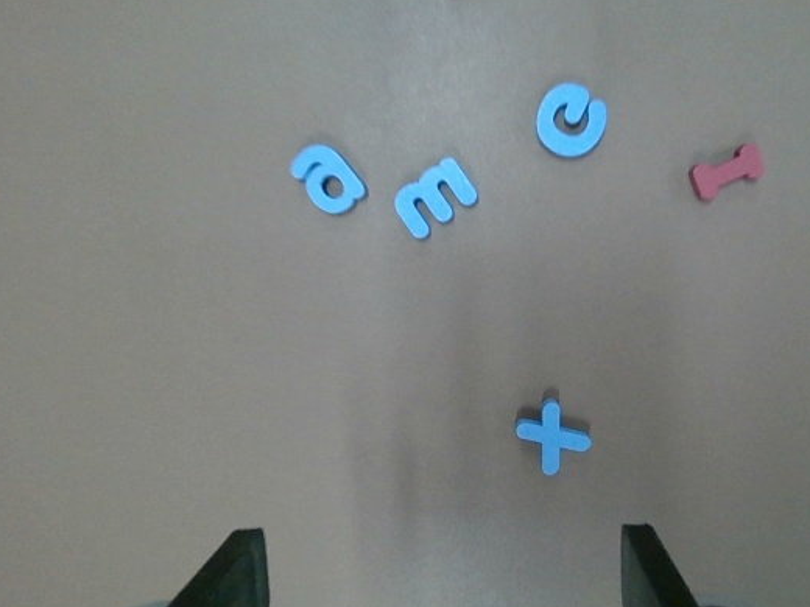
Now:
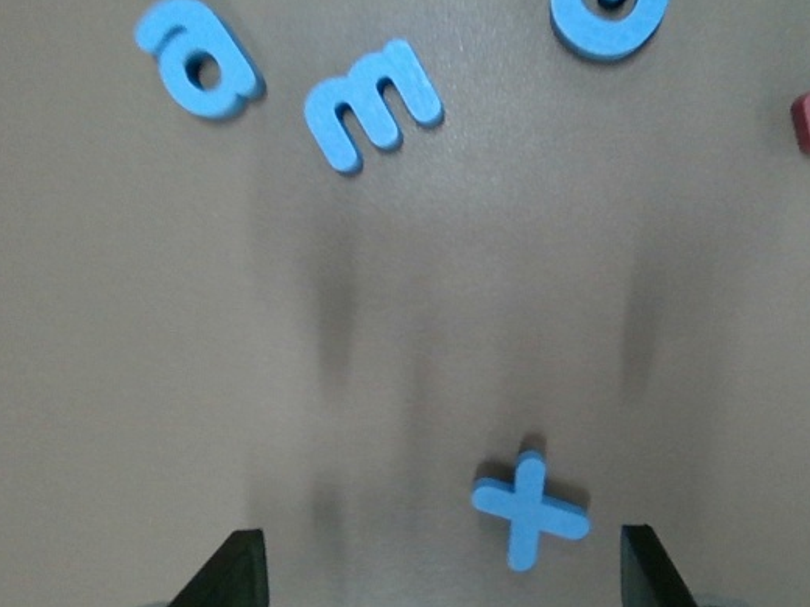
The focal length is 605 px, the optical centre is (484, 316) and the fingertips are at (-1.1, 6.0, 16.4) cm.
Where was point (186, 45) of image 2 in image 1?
[321, 173]
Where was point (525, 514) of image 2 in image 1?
[550, 438]
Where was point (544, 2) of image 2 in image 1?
[532, 126]
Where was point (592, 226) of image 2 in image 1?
[575, 256]
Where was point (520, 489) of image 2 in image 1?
[545, 423]
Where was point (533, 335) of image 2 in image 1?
[545, 326]
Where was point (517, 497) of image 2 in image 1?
[544, 428]
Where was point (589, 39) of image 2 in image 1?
[561, 147]
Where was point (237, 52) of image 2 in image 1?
[352, 174]
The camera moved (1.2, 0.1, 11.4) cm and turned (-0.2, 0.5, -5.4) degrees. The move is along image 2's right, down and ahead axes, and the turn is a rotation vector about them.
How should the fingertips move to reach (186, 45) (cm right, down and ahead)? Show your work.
In image 1: (321, 173)
Lens distortion: small
Without the rotation = (321, 173) rotated by (0.2, -0.5, 5.4) degrees = (330, 155)
Disparity in x = 330 − 186 = 144 px
Pixels from centre = 330 − 484 = -154 px
Depth = (focal length × move right − pixels from centre × move ahead) / disparity = (605 × 1.2 − (-154) × 11.4) / 144 = (726 − (-1755.6)) / 144 = 2481.6 / 144 = 17.2 cm
Right of the camera ≈ -8.6 cm
Down from the camera ≈ -7.9 cm
From the fingertips = (right, down, depth) − fingertips = (-8.6, -7.9, 17.2) − (-1.1, 6.0, 16.4) = (-7.5, -13.9, 0.8) cm
If I closed now, would that point be between the fingertips? no
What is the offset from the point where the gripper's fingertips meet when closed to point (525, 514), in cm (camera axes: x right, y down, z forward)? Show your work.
In image 1: (550, 438)
Lens distortion: small
Without the rotation = (550, 438) rotated by (0.2, -0.5, 5.4) degrees = (533, 441)
Disparity in y = 441 − 514 = -73 px
Pixels from centre = 441 − 316 = 125 px
Depth = (focal length × move down − pixels from centre × move ahead) / disparity = (605 × 0.1 − 125 × 11.4) / (-73) = (60.5 − 1425) / (-73) = -1364.5 / (-73) = 18.7 cm
Right of the camera = (x − centre x) × depth / focal length = (525 − 484) × 18.7 / 605 = 1.3 cm
Down from the camera = (y − centre y) × depth / focal length = (514 − 316) × 18.7 / 605 = 6.1 cm
From the fingertips = (right, down, depth) − fingertips = (1.3, 6.1, 18.7) − (-1.1, 6.0, 16.4) = (2.4, 0.1, 2.3) cm
If I closed now, would that point be between the fingertips? no
